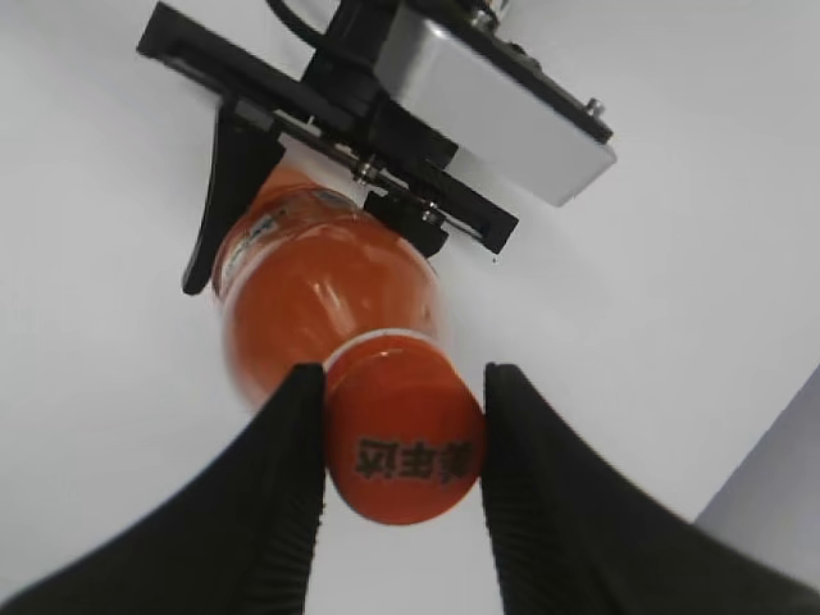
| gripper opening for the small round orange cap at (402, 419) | 0.028 m |
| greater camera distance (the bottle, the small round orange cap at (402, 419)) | the bottle |
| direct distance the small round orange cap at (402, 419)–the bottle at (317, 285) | 0.055 m |
